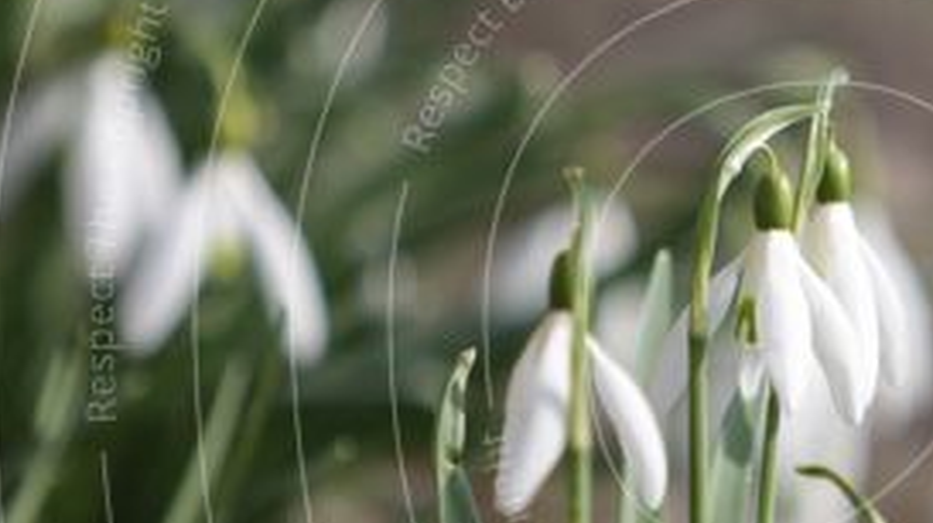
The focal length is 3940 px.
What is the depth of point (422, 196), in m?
0.61
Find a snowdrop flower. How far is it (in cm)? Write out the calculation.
Pixel: (866, 285)
Opposite edges: (821, 162), (927, 401)
Size in pixels = √((927 − 821)² + (401 − 162)²) = 261 px
True size ≈ 3.2 cm
Distance from the camera = focal length × true size ÷ size in pixels = 3940 × 3.2 ÷ 261 = 48.3 cm
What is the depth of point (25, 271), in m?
0.59
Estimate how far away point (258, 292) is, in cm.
55.1
